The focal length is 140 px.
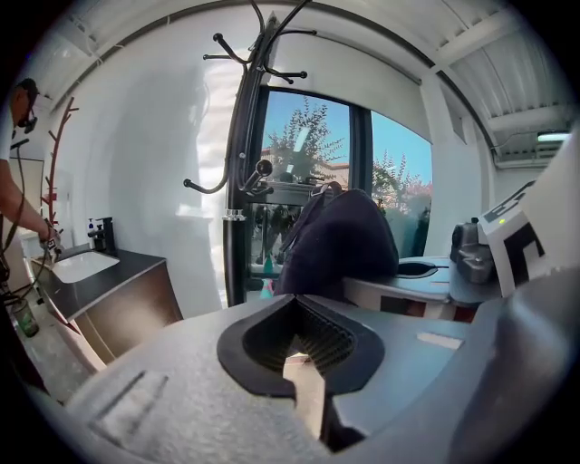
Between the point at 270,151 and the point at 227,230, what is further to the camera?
the point at 270,151

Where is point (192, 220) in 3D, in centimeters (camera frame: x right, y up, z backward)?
(-39.8, 4.0, -47.9)

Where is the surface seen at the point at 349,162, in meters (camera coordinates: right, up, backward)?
(0.399, 0.471, -0.847)

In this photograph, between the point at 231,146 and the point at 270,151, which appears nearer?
the point at 231,146

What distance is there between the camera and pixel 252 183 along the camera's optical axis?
19.3cm

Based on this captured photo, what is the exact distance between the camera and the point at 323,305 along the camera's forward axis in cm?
8.3

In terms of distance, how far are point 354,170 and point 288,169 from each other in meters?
0.45

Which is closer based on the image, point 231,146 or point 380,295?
point 380,295

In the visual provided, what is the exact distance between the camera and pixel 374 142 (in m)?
0.81

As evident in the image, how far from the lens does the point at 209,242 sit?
50.3 cm

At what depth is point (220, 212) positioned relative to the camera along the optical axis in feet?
1.62

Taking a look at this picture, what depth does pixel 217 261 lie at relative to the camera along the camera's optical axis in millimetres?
519

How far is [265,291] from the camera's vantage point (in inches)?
27.56

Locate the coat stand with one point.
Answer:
[242,180]

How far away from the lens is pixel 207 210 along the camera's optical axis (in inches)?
19.04

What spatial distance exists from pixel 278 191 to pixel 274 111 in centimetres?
54.2

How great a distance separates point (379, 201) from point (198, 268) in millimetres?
1202

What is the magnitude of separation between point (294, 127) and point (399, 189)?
3.104ft
